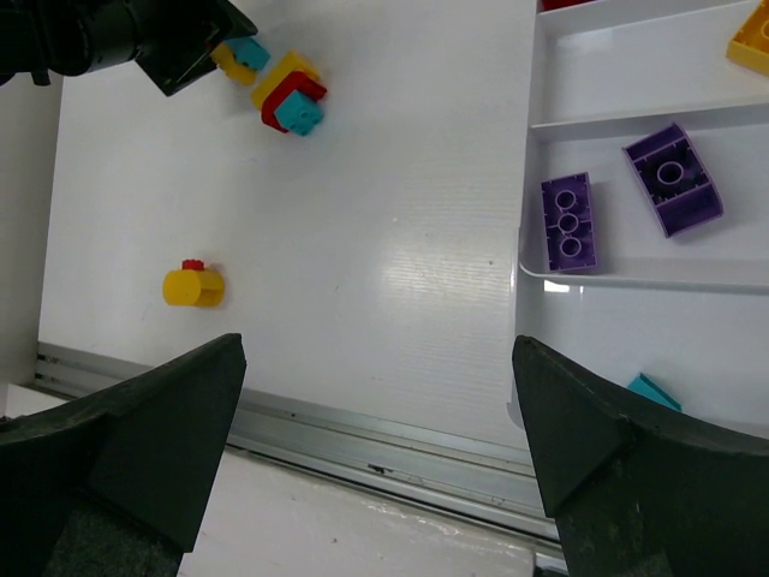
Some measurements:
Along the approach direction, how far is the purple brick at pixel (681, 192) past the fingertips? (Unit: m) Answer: 0.134 m in the pointing direction.
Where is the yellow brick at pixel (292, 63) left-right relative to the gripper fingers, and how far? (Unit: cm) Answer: 9.2 cm left, roughly.
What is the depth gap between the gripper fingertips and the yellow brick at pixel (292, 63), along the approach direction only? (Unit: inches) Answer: I'd say 14.1 in.
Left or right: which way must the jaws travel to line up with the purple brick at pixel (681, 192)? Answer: Looks like right.
